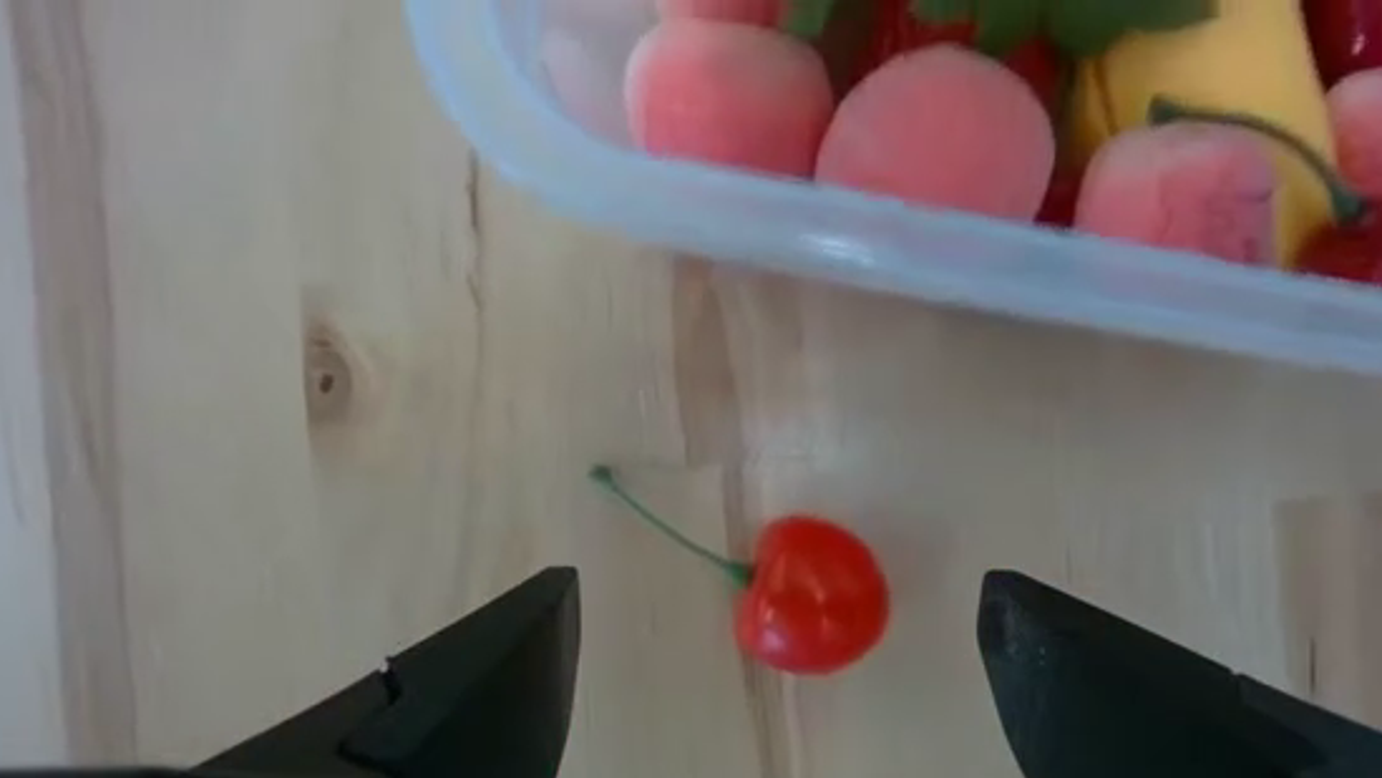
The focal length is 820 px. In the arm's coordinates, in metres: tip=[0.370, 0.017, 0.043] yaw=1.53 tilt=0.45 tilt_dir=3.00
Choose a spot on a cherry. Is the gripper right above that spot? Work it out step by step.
Cherry: at (811, 595)
Where the gripper would land: (769, 593)
Error right in the picture ≈ 0.006 m
Error up in the picture ≈ -0.001 m
Picture right, in the arm's axes = (cos(yaw), sin(yaw)) = (cos(1.53), sin(1.53)) = (0.041, 0.999)
Picture up, in the arm's axes = (-sin(yaw), cos(yaw)) = (-0.999, 0.041)
Move = error right × picture right + error up × picture up = 0.006 × (0.041, 0.999) + (-0.001) × (-0.999, 0.041) = (0.001, 0.006) m
Goal = tip + move = (0.370, 0.017) + (0.001, 0.006) = (0.371, 0.023) m
Length of the move = √(0.001² + 0.006²) = 0.006 m
Lined up (within 0.02 m)? 0.006 < 0.02, so yes
